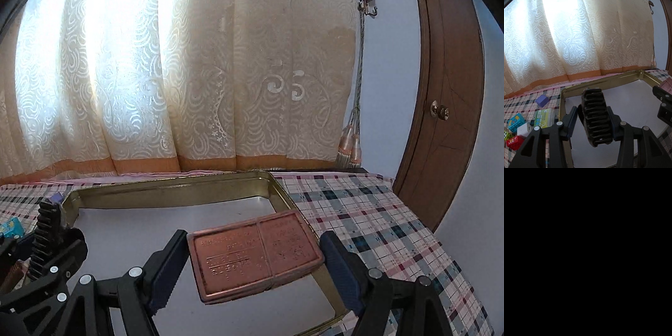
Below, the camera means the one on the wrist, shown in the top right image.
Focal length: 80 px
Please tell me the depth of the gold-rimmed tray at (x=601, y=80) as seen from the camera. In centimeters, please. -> Roughly 22.7 cm
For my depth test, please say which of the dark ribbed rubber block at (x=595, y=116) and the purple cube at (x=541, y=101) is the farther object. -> The purple cube
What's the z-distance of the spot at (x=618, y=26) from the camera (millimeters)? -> Roughly 227 mm
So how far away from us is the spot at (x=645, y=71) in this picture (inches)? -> Roughly 8.9 in
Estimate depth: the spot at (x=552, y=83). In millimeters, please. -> Roughly 334 mm
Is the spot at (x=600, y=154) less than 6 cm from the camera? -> No
